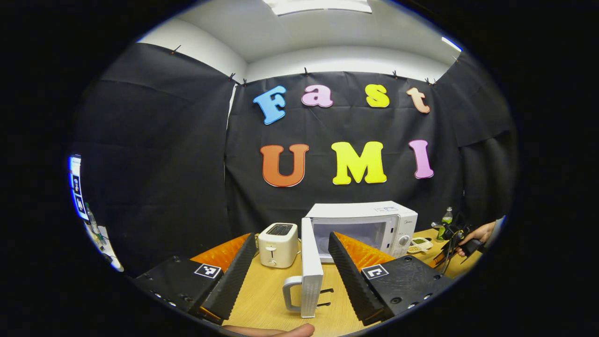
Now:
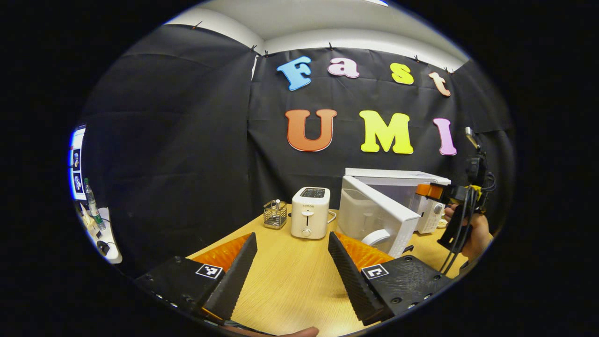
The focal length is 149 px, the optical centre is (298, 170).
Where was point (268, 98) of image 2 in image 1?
[245, 132]
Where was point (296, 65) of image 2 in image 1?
[272, 96]
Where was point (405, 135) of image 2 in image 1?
[377, 164]
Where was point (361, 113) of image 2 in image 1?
[333, 146]
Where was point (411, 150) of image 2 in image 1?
[384, 179]
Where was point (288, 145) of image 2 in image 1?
[263, 181]
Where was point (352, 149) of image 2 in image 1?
[324, 182]
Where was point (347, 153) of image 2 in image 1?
[320, 186]
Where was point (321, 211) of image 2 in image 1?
[283, 246]
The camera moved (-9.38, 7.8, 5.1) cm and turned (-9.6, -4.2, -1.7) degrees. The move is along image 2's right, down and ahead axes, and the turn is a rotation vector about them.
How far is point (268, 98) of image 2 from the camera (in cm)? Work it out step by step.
Match in image 1: (245, 132)
Lens distortion: too large to triangulate
Depth ≈ 88.6 cm
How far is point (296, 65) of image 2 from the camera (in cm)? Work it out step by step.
Match in image 1: (272, 96)
Lens distortion: too large to triangulate
Depth ≈ 84.6 cm
